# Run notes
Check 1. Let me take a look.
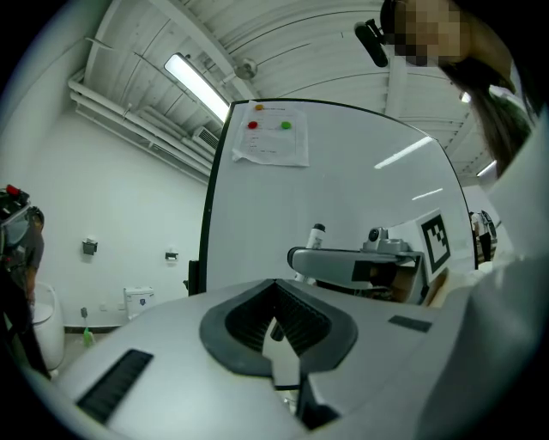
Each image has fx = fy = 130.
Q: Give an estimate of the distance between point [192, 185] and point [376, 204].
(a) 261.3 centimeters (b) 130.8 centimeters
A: a
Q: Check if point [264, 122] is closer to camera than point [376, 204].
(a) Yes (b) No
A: b
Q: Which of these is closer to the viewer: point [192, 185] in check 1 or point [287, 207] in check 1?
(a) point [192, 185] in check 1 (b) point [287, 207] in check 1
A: b
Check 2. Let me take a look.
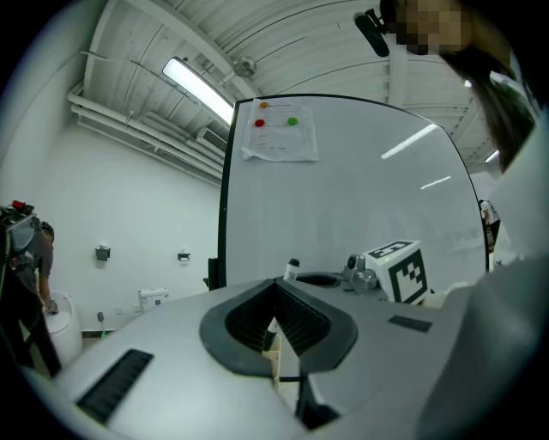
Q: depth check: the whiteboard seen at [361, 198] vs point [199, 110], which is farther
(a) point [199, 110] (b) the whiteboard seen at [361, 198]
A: a
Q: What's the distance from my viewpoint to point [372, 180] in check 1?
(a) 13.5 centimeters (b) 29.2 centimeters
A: b
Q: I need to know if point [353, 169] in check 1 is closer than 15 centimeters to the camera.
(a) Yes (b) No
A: b
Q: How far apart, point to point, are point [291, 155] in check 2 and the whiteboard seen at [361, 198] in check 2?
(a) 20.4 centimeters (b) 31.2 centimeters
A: a
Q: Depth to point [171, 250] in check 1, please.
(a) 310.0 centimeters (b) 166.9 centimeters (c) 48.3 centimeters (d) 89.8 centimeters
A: b
